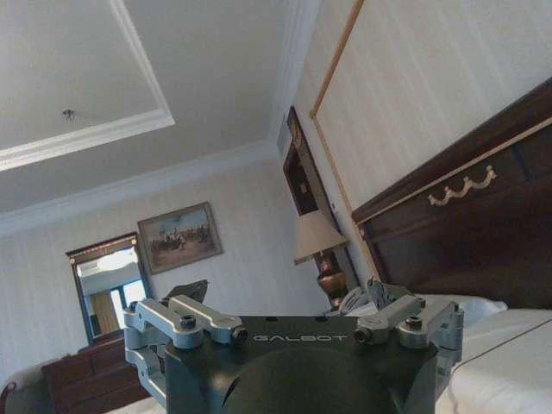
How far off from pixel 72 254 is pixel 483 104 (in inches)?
149.01

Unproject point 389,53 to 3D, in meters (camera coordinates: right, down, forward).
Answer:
(0.472, -0.629, 1.347)

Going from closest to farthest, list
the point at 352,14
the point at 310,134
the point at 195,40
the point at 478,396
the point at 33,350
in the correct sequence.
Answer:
the point at 478,396
the point at 352,14
the point at 195,40
the point at 310,134
the point at 33,350

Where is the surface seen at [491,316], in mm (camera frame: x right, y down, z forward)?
(663, 324, 1009)

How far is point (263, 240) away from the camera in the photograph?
12.332ft

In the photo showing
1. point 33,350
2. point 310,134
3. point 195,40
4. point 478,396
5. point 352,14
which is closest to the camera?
point 478,396

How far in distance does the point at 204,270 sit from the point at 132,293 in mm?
772

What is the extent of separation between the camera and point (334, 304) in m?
2.408

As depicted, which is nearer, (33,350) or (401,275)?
(401,275)

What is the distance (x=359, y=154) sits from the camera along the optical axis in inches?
74.81

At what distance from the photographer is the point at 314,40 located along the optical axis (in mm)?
2026

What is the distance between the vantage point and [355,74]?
1663 millimetres

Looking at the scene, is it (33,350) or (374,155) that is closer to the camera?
(374,155)

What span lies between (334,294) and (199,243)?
1.794 metres

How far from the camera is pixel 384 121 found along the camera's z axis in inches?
60.60

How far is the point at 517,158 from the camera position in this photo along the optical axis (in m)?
0.878

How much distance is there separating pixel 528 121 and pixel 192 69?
6.866ft

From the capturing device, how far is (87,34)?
6.361 feet

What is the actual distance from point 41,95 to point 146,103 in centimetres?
72.5

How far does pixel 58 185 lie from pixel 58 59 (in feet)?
5.482

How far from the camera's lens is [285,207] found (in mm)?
3860

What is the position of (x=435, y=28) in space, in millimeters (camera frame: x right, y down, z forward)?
(527, -586, 1080)
